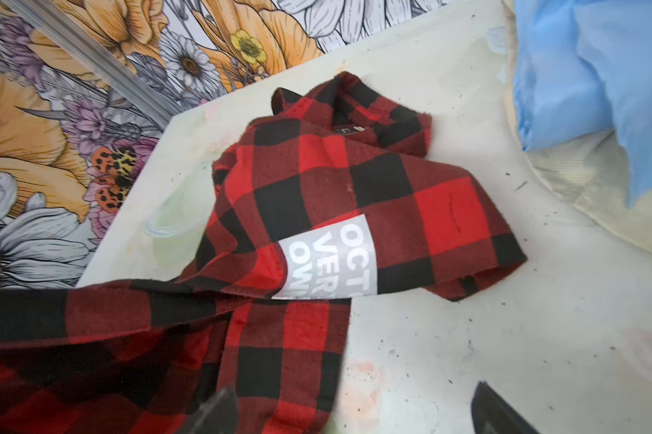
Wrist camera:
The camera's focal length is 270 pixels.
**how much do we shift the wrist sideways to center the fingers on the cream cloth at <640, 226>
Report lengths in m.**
right by 0.172 m

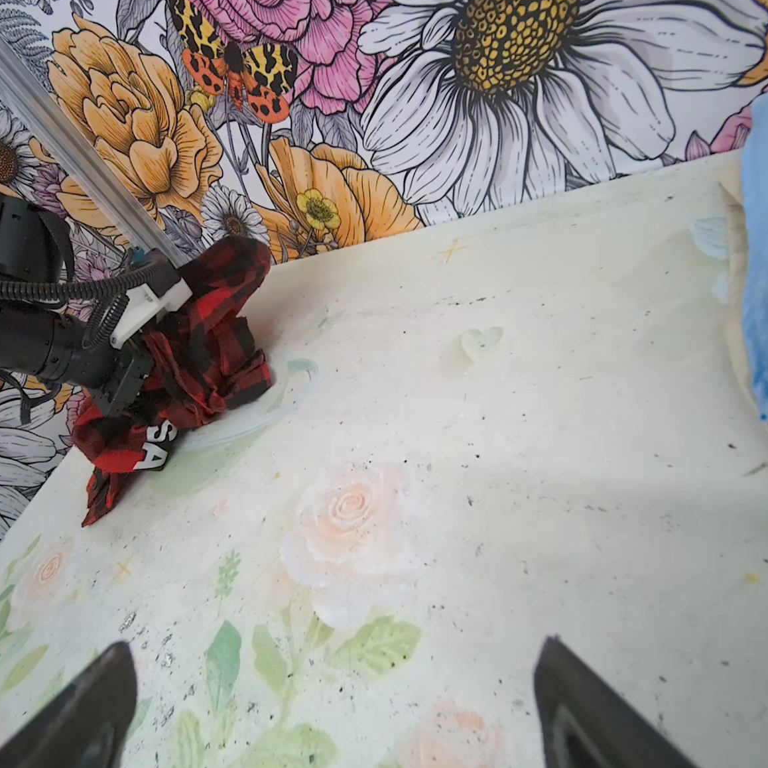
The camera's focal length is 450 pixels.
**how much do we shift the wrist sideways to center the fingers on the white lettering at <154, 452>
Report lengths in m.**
left by 0.185 m

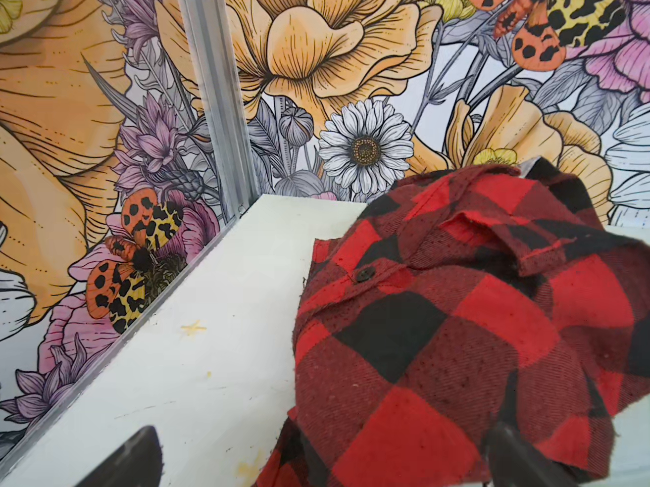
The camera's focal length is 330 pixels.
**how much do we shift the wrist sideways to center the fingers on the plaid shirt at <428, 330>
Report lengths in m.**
right by 0.046 m

